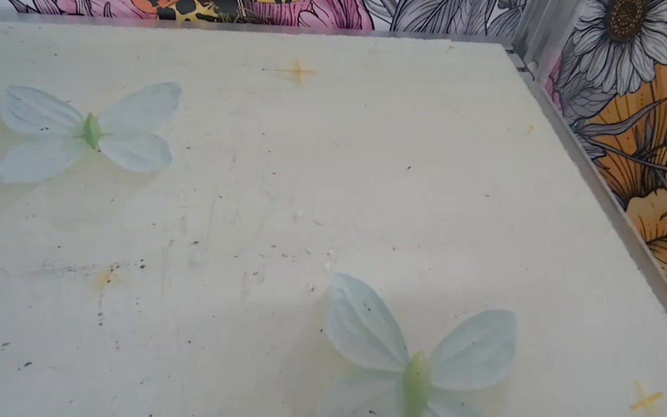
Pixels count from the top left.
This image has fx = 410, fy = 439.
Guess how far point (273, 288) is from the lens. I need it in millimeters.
About 215 mm from the camera.

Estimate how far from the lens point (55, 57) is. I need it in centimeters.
Estimated at 31.4 cm.

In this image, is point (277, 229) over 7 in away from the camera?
Yes.

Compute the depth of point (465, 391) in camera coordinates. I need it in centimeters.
It's about 18.7 cm away.

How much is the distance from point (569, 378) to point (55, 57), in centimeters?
Looks like 38.1 cm.

